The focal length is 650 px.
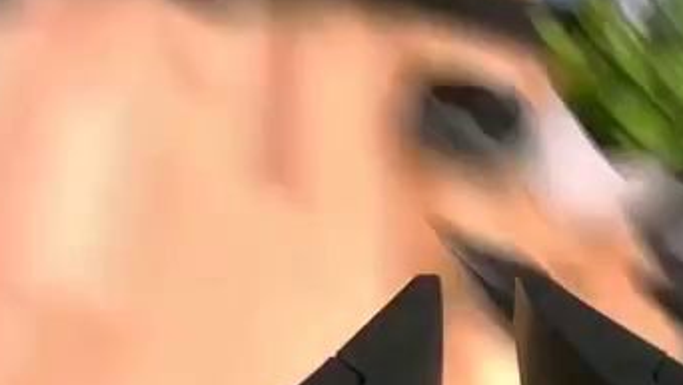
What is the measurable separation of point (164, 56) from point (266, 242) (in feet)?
0.506

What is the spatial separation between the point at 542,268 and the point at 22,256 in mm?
261

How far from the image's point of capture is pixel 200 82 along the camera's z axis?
0.411 m

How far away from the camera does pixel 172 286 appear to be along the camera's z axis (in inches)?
12.18

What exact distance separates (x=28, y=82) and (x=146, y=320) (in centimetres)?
16.5

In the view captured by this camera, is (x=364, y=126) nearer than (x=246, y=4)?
Yes

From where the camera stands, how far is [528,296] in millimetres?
95

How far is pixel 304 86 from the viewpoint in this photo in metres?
0.433

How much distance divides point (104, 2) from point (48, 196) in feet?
0.558

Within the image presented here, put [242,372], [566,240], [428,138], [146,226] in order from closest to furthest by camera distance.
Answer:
[242,372], [146,226], [566,240], [428,138]

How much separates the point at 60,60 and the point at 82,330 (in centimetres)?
18.1

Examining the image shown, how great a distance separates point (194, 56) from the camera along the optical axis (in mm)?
427

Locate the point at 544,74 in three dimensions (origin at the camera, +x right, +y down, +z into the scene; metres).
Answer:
(0.169, -0.098, 0.524)

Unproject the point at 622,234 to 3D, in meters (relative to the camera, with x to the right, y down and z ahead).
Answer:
(0.172, 0.026, 0.378)

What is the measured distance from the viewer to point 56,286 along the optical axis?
297 millimetres

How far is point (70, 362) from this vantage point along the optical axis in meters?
0.276

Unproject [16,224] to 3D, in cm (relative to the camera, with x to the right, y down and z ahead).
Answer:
(-14.6, 1.5, 31.4)

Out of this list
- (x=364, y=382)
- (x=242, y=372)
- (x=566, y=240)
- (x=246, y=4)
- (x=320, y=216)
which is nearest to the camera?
(x=364, y=382)

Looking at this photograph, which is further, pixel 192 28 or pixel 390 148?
pixel 192 28

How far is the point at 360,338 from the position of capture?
0.081m

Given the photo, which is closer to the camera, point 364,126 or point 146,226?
point 146,226

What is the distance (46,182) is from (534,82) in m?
0.356

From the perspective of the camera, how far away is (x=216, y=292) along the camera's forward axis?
31.3cm
